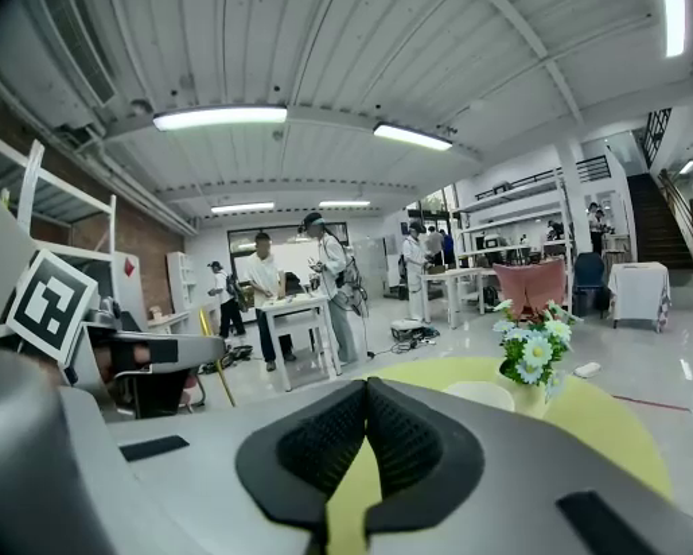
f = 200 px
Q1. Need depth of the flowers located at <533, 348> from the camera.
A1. Approximately 185 mm.

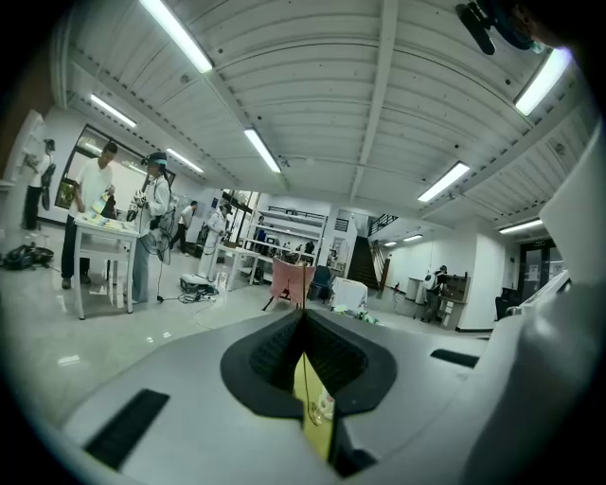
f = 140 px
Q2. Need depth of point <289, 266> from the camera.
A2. Approximately 2004 mm.

